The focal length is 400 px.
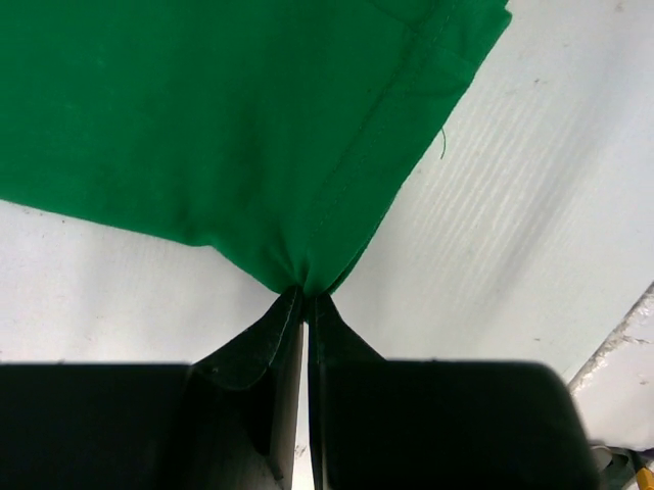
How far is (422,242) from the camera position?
0.566 feet

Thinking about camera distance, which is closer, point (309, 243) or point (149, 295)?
point (309, 243)

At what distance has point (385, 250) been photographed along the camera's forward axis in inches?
6.76

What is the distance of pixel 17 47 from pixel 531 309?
23.2 cm

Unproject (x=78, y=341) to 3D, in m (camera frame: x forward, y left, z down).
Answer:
(0.169, 0.105, 0.038)

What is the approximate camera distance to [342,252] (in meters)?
0.144

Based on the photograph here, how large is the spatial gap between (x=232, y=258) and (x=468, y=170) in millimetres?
101

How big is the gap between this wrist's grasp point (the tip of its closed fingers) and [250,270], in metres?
0.025

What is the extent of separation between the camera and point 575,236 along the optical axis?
183 mm

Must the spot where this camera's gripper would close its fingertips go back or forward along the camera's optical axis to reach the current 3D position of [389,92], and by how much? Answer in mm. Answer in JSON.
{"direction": "back", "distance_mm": 18}

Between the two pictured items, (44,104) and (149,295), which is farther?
(149,295)

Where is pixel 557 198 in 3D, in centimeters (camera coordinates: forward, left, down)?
(17.3, -10.2, -2.3)

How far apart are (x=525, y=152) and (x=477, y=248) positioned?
1.75 inches

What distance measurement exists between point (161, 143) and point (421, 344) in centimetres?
14.8

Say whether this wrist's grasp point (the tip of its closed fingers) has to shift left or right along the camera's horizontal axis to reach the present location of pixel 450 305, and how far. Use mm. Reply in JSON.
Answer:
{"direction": "right", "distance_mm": 66}

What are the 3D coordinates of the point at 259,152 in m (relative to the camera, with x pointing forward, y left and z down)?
(0.139, 0.022, -0.034)

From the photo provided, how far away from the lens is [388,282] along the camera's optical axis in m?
0.179

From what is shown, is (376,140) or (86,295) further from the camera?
(86,295)

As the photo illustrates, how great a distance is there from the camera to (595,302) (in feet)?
0.671

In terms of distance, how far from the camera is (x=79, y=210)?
0.465 feet

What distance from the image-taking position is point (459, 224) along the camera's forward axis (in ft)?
0.562

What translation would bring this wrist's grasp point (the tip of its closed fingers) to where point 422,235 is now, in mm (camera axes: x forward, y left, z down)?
(21, -48, -24)

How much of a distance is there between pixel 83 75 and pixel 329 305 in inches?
4.20

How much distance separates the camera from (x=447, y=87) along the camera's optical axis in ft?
0.439

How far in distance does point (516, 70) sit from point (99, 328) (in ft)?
0.637
